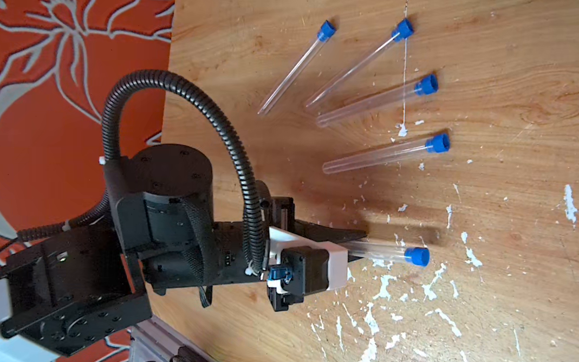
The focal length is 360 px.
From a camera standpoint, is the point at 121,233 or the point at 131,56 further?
the point at 131,56

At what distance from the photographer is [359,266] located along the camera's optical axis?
40.0 cm

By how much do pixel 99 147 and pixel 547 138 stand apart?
0.77m

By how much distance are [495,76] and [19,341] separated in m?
0.43

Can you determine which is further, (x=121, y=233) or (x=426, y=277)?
(x=426, y=277)

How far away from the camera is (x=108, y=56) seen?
31.29 inches

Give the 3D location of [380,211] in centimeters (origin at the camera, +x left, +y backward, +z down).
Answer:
(-10.1, -38.8, 3.1)

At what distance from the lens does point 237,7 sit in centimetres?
64.3

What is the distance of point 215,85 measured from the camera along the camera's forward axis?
671mm

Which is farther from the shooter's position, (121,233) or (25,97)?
(25,97)

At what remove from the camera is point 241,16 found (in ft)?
2.07

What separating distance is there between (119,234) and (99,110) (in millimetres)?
561

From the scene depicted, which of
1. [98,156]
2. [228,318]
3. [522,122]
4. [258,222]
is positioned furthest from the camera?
[98,156]

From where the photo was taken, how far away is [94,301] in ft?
0.98

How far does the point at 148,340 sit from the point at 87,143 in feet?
1.21

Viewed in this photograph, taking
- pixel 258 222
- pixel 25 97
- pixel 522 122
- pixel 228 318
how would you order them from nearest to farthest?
1. pixel 258 222
2. pixel 522 122
3. pixel 228 318
4. pixel 25 97

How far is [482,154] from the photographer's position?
0.31 meters

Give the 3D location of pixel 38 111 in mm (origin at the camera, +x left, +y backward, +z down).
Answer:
(408, -735, -101)

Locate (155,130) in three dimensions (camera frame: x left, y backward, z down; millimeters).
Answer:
(262, -843, -91)

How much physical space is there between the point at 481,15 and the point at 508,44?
0.136ft

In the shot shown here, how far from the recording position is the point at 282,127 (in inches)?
20.81

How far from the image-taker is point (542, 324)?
252 mm

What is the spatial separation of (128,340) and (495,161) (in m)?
0.83
